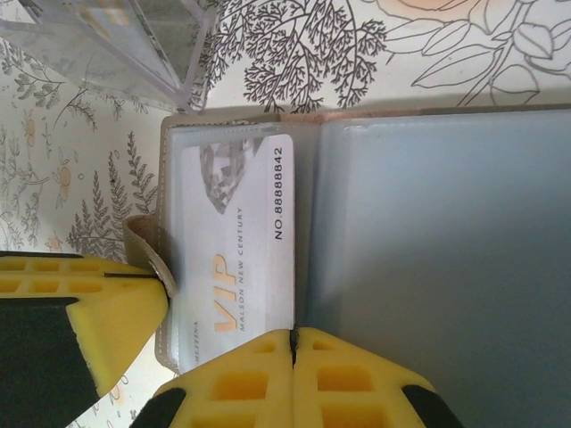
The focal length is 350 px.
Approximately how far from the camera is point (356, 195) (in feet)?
0.283

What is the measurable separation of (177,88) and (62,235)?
13.5 centimetres

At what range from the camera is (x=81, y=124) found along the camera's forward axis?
0.185 m

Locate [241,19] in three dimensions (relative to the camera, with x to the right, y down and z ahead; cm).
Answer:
(-1.6, -6.6, 11.7)

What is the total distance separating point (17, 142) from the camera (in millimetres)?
240

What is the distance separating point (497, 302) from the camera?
0.231 ft

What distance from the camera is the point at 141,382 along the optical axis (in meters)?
0.165

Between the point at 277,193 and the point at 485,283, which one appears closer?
the point at 485,283

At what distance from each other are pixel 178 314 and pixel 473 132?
0.117 meters

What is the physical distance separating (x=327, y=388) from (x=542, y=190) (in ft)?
0.188

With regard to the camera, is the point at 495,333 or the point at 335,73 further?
the point at 335,73

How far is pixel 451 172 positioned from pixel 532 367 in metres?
0.042

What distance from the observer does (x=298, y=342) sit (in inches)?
3.19

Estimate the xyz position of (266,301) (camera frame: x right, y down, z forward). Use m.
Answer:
(-0.006, 0.025, 0.100)

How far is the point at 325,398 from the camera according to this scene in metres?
0.059

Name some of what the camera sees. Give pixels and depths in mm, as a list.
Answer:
- holder (134, 45): 113 mm

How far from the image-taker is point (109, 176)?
171 millimetres

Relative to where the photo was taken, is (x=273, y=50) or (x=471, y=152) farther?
(x=273, y=50)
